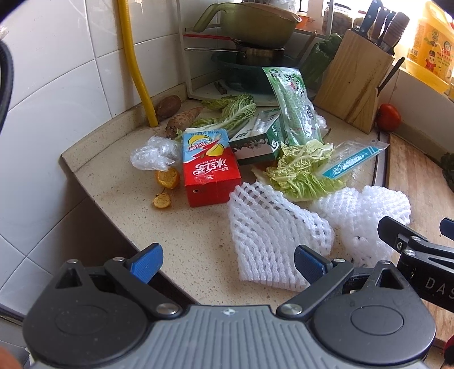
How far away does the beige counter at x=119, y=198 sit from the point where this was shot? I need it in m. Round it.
Depth: 0.27 meters.
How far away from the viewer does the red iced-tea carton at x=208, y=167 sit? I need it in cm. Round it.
That's 25 centimeters.
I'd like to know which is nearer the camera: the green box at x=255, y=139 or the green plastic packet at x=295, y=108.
Pretty sure it's the green box.
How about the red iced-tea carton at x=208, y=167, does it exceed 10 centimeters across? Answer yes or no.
no
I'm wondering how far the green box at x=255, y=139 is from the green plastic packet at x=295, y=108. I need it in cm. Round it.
Roughly 10 centimeters in a straight line.
